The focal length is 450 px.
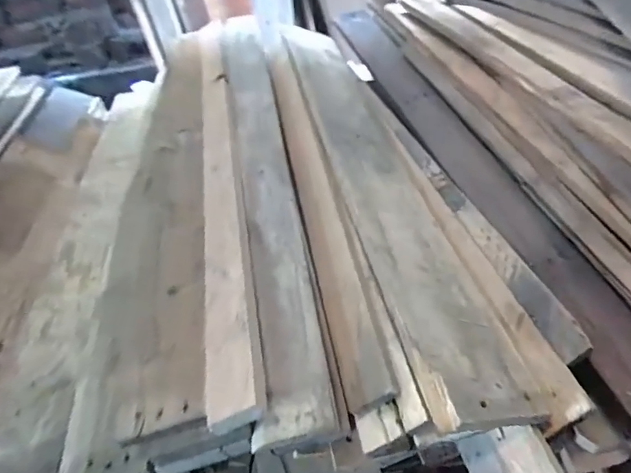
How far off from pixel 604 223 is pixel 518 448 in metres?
0.369

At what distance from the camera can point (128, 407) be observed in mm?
450

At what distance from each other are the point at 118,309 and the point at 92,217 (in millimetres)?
299

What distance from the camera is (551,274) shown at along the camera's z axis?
624 mm

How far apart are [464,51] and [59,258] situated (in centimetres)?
97.0

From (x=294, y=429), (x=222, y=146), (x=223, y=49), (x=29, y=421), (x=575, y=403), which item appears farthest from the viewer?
(x=223, y=49)

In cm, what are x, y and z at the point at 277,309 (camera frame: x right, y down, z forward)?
(-4.1, 8.6, 51.5)

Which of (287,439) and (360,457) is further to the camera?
(360,457)

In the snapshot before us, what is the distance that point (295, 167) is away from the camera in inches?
32.96

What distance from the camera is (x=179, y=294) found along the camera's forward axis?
0.550 meters

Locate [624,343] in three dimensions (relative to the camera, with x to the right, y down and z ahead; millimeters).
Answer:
(407, 139, 533)

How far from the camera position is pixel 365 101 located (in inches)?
41.69

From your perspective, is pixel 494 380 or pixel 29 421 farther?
pixel 29 421

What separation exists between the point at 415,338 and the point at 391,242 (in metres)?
0.170

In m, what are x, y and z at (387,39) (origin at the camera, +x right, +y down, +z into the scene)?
(0.199, -0.510, 1.219)

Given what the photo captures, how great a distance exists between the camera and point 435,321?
1.768 ft

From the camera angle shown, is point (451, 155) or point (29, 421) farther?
point (451, 155)

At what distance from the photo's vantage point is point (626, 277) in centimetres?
57.4

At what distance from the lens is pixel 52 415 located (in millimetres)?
550

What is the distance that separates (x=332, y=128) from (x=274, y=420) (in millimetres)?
599

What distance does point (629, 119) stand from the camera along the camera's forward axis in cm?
77.9

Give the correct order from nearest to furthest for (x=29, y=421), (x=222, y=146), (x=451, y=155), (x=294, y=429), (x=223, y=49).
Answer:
(x=294, y=429)
(x=29, y=421)
(x=222, y=146)
(x=451, y=155)
(x=223, y=49)

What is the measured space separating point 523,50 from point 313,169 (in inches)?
24.49
